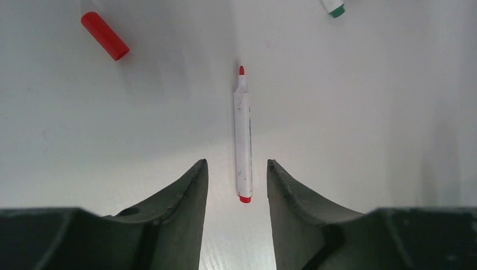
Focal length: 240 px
How far away does the red cap at 93,22 sit from the point where this was shot? A rough figure will do.

Approximately 16 cm

